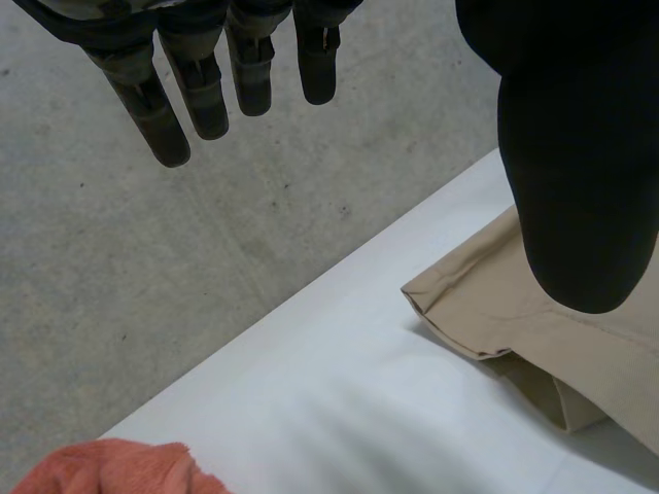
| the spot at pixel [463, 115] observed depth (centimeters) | 89.4 |
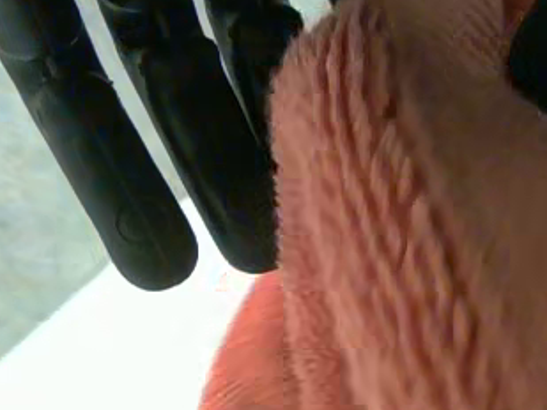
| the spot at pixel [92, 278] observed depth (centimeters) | 72.2 |
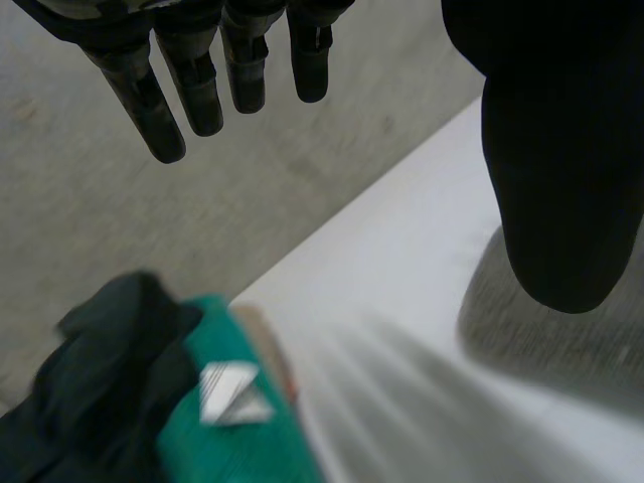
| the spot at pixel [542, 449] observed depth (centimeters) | 18.5 |
